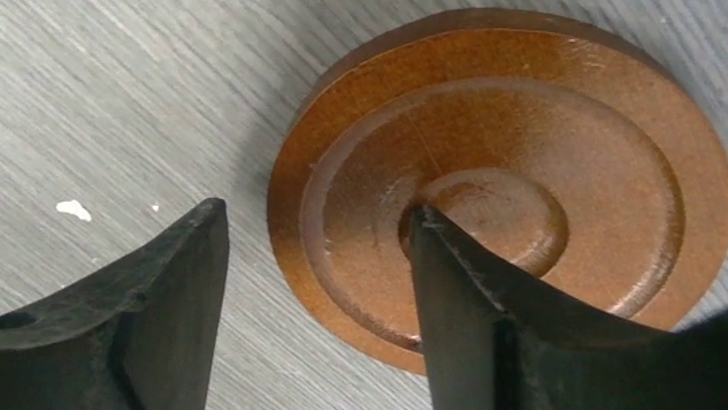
How long is a straight line from the fingertips to the wooden coaster located at column 496, row 114?
About 2.1 inches from the wooden coaster located at column 496, row 114.

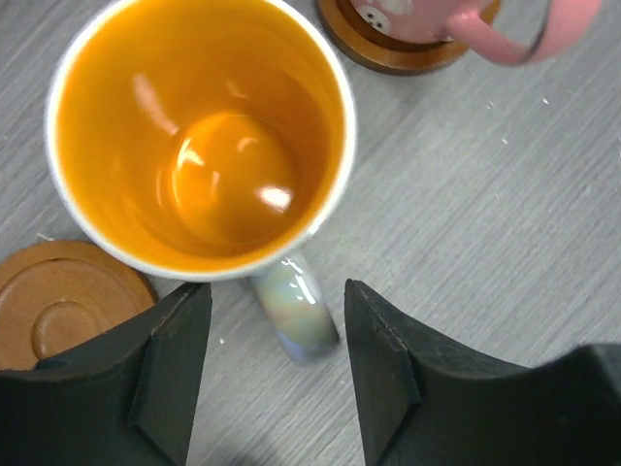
How long is a straight line from the fingertips to the pink mug located at column 418, row 21?
About 6.0 inches from the pink mug located at column 418, row 21.

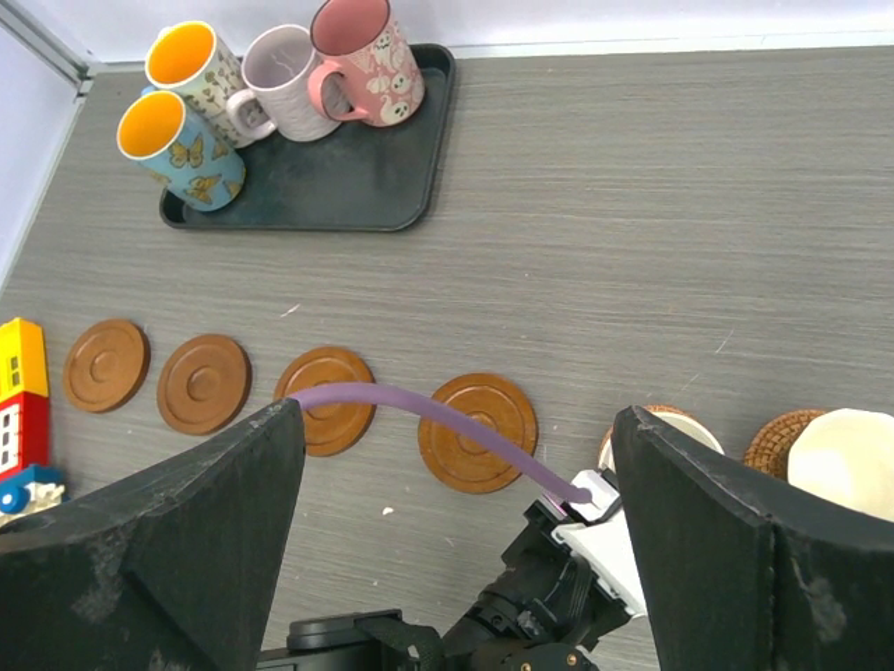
How long is a straight line from the fingertips to the coaster located at column 482, row 394?
About 16.1 inches from the coaster located at column 482, row 394.

